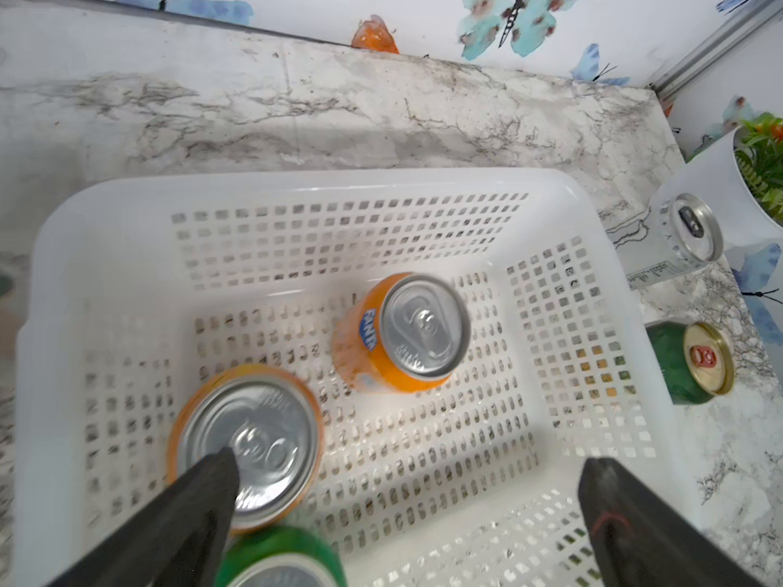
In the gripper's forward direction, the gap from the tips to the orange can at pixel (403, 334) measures 0.095 metres.
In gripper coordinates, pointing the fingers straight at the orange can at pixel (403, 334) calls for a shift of 0.002 metres to the left and 0.030 metres down.
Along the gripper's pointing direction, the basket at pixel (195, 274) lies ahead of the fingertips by 0.145 metres.
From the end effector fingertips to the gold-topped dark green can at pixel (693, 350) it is 0.291 metres.
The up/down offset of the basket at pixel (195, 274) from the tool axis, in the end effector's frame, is 0.024 metres down.
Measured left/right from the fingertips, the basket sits 0.135 metres to the left.
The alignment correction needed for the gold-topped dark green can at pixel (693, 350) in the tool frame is 0.221 metres to the right and 0.096 metres down.
